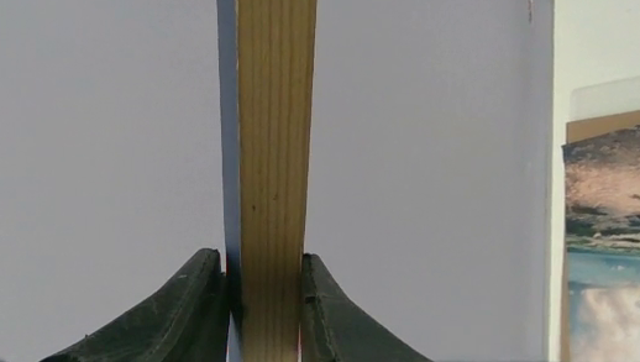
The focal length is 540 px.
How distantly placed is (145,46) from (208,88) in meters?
0.08

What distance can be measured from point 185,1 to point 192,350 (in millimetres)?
525

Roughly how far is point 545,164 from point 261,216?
556mm

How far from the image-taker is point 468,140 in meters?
0.62

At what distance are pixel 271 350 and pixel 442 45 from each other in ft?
1.77

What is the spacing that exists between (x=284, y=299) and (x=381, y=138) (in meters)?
0.49

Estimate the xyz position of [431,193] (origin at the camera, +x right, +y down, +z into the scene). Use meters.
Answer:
(0.124, 0.014, 0.612)

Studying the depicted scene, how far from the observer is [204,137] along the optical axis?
1.816 feet

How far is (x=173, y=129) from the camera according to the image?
0.55m

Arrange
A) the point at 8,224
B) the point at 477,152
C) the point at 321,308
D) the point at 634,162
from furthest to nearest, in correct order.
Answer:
the point at 477,152, the point at 8,224, the point at 634,162, the point at 321,308

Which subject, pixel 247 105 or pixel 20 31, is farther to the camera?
pixel 20 31

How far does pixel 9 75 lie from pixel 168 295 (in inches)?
19.94

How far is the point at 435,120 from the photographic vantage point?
2.004ft

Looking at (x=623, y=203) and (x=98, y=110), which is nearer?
(x=623, y=203)

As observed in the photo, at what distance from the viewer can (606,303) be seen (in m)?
0.50

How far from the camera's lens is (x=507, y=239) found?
0.63m

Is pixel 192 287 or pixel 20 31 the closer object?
pixel 192 287

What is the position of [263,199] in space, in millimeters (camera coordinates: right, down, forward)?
(-12, 4, 116)

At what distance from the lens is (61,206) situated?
51.8 centimetres

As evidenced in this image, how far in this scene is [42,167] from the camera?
0.51 m

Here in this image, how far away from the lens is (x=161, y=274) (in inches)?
21.31

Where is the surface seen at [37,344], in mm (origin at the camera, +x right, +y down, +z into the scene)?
(-288, 166, 516)

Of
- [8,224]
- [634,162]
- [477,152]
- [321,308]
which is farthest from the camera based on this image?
[477,152]
